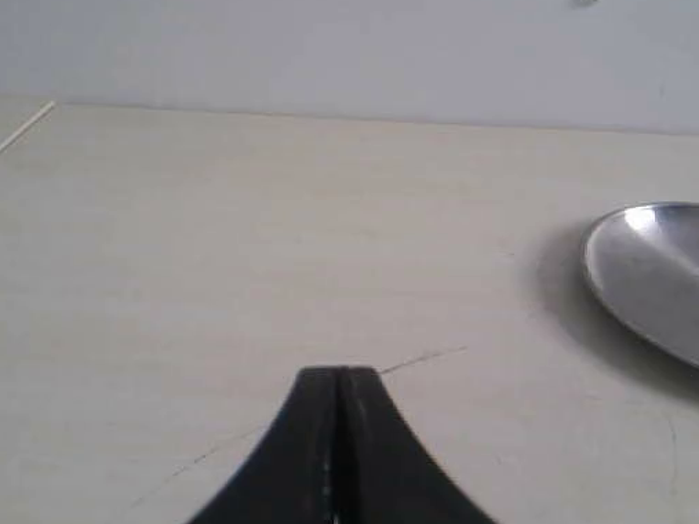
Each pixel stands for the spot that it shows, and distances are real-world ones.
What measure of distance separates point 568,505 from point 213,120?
49.0 cm

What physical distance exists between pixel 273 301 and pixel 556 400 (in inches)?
7.02

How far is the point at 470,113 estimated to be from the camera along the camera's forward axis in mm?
670

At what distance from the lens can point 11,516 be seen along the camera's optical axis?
0.306 meters

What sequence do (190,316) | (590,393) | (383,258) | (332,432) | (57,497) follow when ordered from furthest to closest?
(383,258)
(190,316)
(590,393)
(57,497)
(332,432)

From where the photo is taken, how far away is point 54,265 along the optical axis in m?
0.460

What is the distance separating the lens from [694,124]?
26.06 inches

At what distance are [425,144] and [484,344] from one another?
10.94 inches

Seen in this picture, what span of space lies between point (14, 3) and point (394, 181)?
1.326 ft

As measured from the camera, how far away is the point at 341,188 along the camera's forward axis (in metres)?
0.561

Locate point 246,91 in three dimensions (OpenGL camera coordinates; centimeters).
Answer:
(-10.4, 17.1, -67.4)

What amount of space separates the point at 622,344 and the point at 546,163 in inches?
9.34

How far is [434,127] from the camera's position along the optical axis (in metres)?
0.665

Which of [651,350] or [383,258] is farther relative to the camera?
[383,258]

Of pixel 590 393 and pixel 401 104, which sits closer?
pixel 590 393

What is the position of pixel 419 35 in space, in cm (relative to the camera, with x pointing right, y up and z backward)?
(6.5, 21.1, -62.7)

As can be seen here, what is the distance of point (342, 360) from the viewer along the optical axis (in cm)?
39.2

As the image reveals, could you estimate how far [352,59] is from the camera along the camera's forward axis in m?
0.646

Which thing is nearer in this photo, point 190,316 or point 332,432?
point 332,432

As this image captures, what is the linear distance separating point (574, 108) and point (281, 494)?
64.9 centimetres

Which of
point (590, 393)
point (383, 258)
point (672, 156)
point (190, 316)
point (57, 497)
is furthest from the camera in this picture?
point (672, 156)

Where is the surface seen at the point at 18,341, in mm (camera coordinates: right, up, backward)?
(-193, -46, -398)

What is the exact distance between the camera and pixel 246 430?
0.349 m
